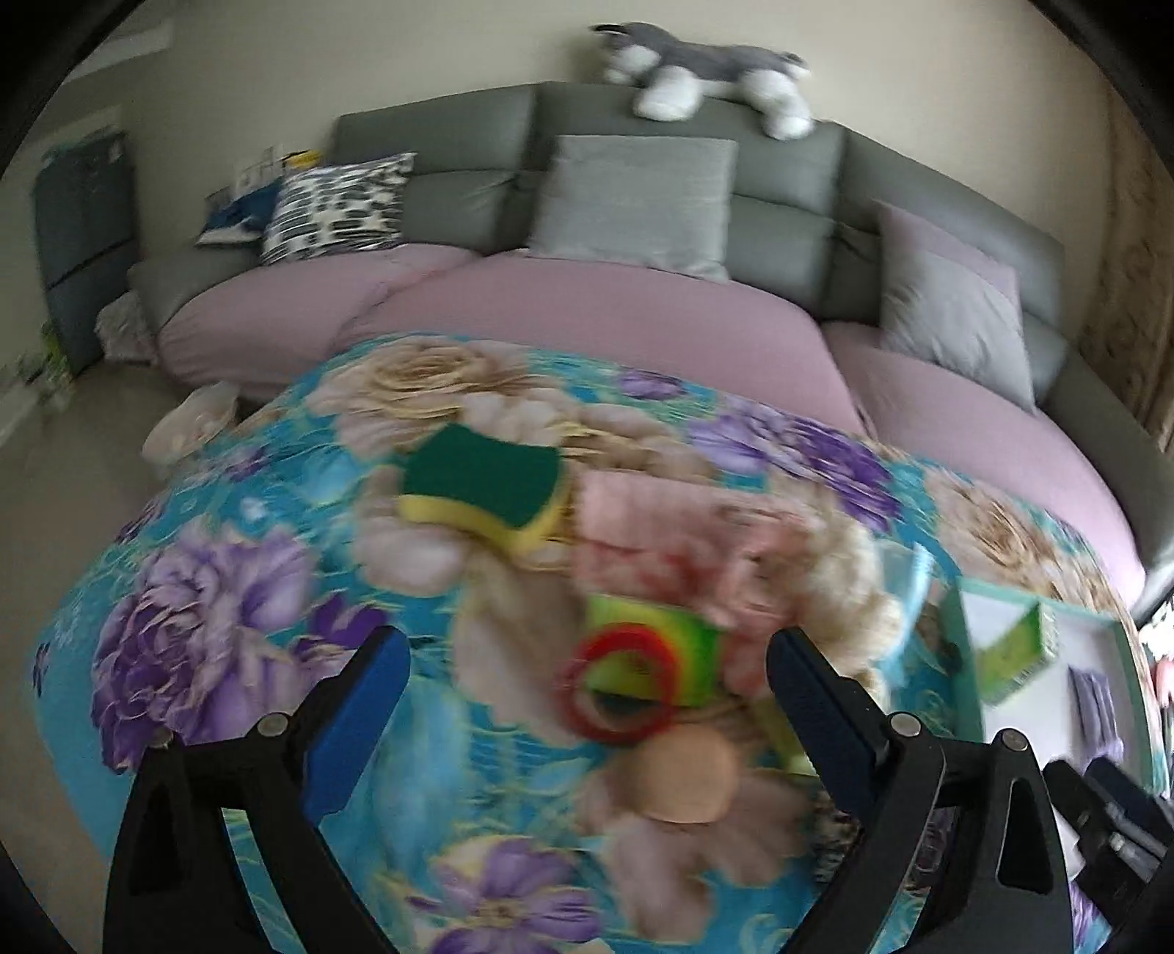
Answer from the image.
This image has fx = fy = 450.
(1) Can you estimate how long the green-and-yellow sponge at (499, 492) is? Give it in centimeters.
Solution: 10.3 cm.
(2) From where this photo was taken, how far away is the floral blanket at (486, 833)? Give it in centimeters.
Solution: 15.5 cm.
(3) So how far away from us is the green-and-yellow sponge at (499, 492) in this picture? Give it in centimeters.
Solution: 26.5 cm.
